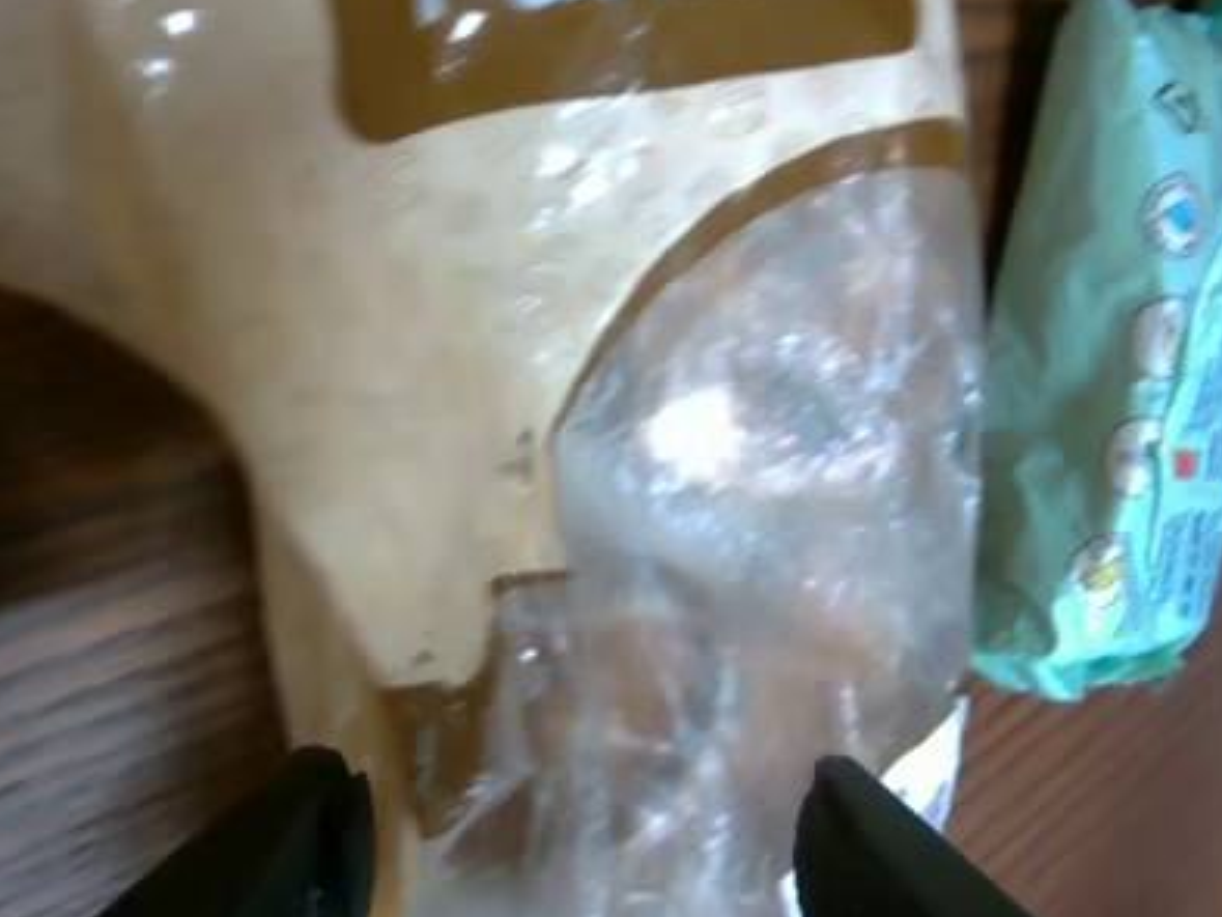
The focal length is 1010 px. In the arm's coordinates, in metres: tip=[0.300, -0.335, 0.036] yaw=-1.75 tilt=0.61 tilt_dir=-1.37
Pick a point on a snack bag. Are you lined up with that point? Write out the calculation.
Snack bag: at (1164, 209)
Spot straight below the gripper: (514, 764)
Offset right in the image ≈ 0.121 m
Offset up in the image ≈ 0.055 m
Image right, in the arm's axes = (cos(yaw), sin(yaw)) = (cos(-1.75), sin(-1.75)) = (-0.178, -0.984)
Image up, in the arm's axes = (-sin(yaw), cos(yaw)) = (0.984, -0.178)
Move = offset right * image right + offset up * image up = 0.121 * (-0.178, -0.984) + 0.055 * (0.984, -0.178) = (0.033, -0.129) m
Goal = tip + move = (0.300, -0.335) + (0.033, -0.129) = (0.333, -0.464) m
Length of the move = sqrt(0.033^2 + (-0.129)^2) = 0.133 m
Lined up (within 0.02 m)? 0.133 >= 0.02, so no
